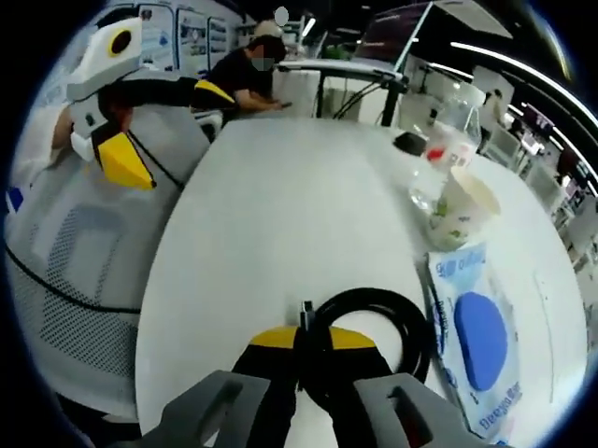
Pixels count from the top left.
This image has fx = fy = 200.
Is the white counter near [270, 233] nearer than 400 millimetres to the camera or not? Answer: yes
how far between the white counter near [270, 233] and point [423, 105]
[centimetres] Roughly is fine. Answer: about 454 centimetres
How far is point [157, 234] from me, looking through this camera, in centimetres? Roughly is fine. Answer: about 20 centimetres
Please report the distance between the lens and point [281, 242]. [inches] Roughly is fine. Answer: about 7 inches
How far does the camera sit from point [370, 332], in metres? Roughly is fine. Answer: about 0.14 metres
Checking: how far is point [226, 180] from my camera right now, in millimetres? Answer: about 241 millimetres
